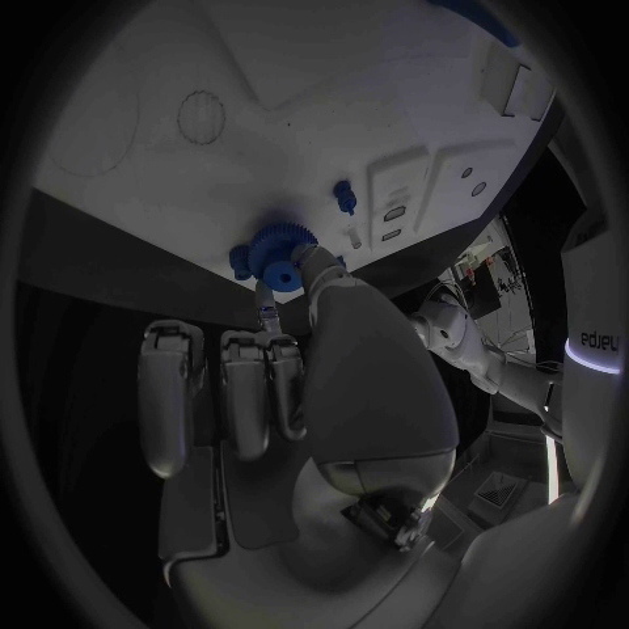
camera to the surface at (171, 294) distance pls
(Unit: meters) Return JSON. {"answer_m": 0.169}
What depth would a depth sensor at the camera report for the surface at (237, 185) in meters? Return JSON. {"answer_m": 0.094}
Hey, which is nearer the camera, the surface at (199, 271) or the surface at (180, 181)? Return JSON. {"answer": "surface at (180, 181)"}
How far does the camera sit from the surface at (378, 283) in meters? Return JSON. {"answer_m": 0.395}
dist the surface at (199, 271) to the surface at (180, 181) in meters? Return JSON. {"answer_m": 0.095}
